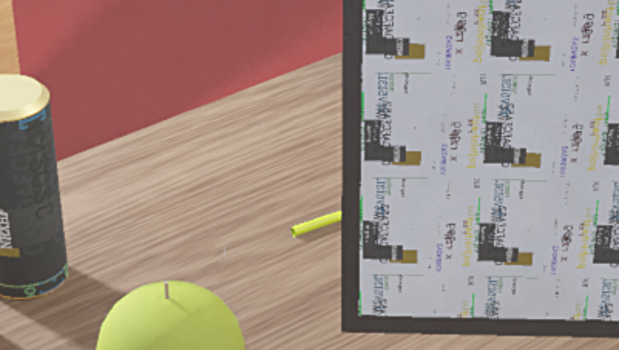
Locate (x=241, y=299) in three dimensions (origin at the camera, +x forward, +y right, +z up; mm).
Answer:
(1010, -42, -77)

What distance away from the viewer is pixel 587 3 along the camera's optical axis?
712 mm

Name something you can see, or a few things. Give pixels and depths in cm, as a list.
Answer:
- can [14, 185]: 96.3 cm

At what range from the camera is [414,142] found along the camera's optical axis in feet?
2.468

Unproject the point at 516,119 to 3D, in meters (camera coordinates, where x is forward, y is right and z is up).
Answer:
(0.744, 0.094, 0.025)

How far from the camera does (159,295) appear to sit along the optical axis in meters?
0.885

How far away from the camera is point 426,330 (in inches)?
31.86

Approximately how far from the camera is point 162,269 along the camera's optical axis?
103.9 cm

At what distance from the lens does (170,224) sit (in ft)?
3.553

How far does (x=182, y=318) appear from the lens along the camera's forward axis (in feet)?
2.860

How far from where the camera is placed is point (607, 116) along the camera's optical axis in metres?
0.741
